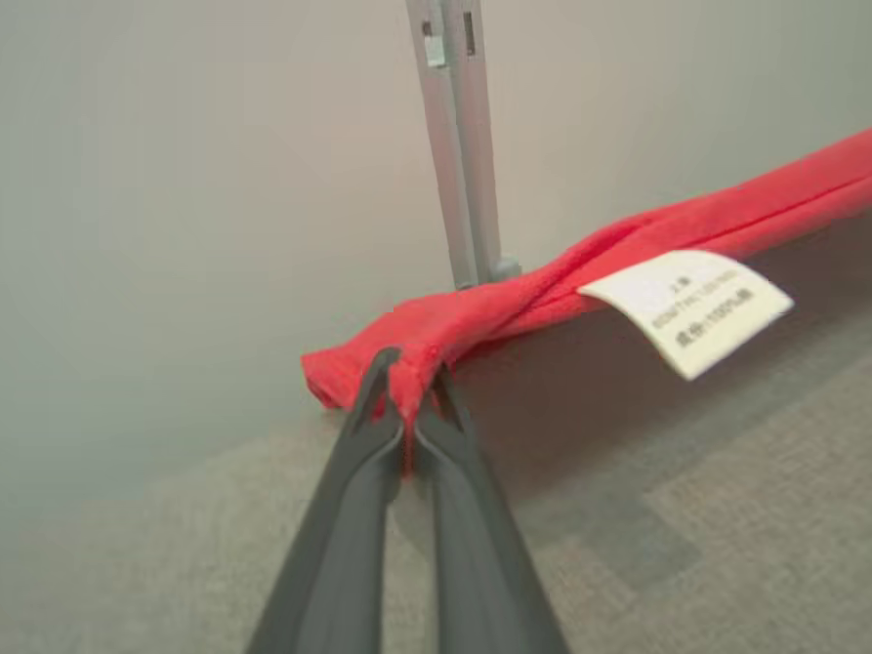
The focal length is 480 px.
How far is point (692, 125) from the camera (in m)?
0.546
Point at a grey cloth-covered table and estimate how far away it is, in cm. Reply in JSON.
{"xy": [794, 508], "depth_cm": 14.6}
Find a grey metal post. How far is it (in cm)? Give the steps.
Location: (463, 147)
Edges: (429, 145), (490, 135)
Apparent span = sqrt((490 - 429)^2 + (145 - 135)^2) = 62 px
Physical span: about 6.4 cm
Distance from the camera = focal length * physical span / apparent span = 480 * 6.4 / 62 = 49.5 cm
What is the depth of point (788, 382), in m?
0.190
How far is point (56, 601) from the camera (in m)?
0.174
